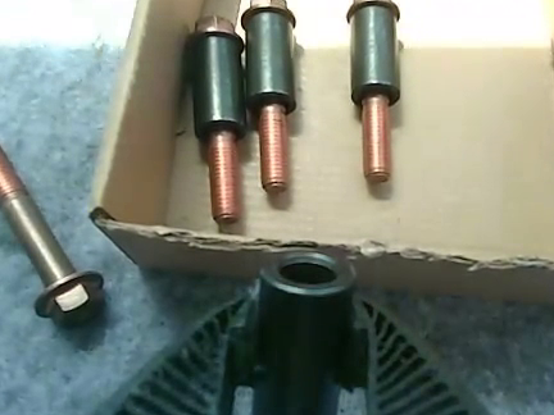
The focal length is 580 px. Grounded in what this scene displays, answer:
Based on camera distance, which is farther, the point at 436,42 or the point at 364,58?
the point at 436,42

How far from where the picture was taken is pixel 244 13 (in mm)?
214

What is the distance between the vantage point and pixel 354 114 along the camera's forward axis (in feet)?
0.71

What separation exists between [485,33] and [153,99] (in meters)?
0.14

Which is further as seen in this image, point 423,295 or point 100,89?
point 100,89

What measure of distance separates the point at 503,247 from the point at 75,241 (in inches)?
5.74

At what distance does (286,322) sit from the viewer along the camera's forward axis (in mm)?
111

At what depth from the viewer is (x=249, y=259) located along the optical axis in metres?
0.16

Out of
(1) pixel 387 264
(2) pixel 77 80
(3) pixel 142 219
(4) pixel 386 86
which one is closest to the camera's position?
(1) pixel 387 264

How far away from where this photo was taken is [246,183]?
0.675 ft

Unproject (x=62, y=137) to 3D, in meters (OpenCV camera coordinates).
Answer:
(-0.076, -0.025, 0.215)

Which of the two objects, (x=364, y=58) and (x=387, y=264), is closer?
(x=387, y=264)

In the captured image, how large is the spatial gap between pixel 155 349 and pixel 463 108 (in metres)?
0.14

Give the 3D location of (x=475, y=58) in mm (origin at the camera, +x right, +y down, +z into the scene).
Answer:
(80, -60, 226)

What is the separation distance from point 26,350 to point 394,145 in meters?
0.14

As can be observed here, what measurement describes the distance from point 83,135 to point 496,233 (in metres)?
0.15

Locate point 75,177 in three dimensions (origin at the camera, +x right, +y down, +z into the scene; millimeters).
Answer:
(-70, -10, 209)

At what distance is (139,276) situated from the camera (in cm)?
19.5

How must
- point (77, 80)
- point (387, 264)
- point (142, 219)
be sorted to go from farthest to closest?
point (77, 80), point (142, 219), point (387, 264)

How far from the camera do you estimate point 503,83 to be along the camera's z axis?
0.22 meters

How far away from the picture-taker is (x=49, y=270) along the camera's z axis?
187 mm

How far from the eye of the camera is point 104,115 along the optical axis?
0.22 meters

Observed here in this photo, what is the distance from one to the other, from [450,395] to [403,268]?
0.227 feet
